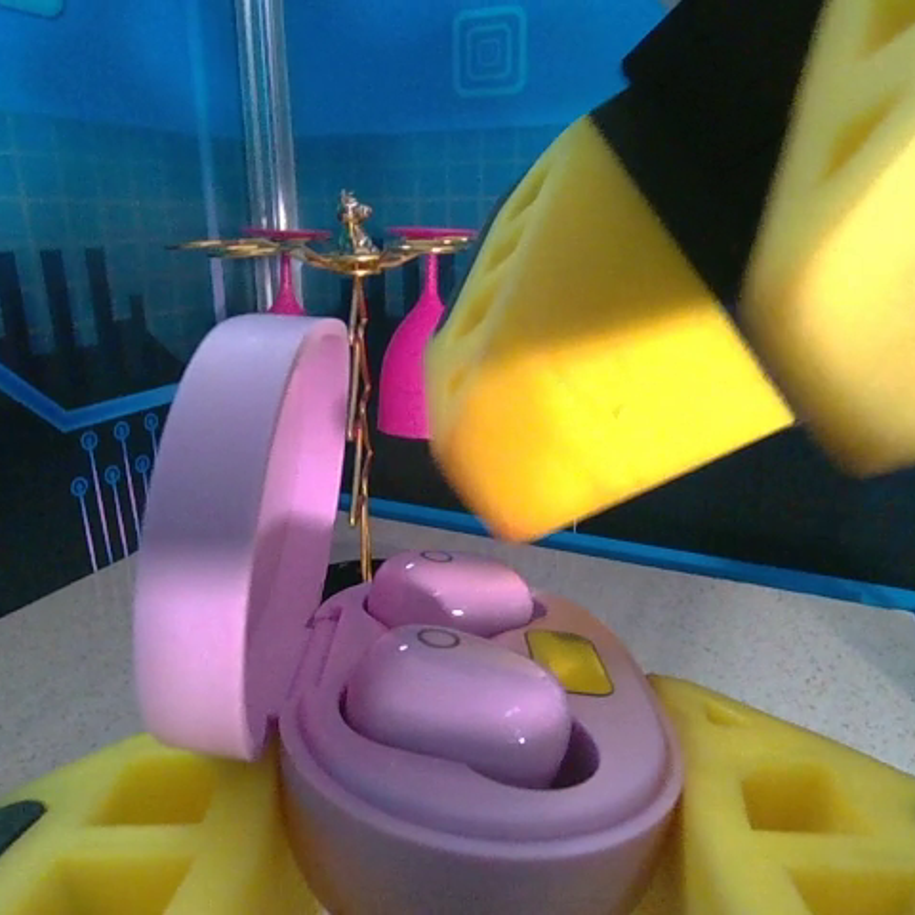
The estimated depth of the charging case from the camera is 5.5 centimeters.
In this image, the depth of the seated earbud at pixel column 435, row 691 is roughly 6.4 centimeters.
End to end, the seated earbud at pixel column 435, row 691 spans about 2.0 centimeters.
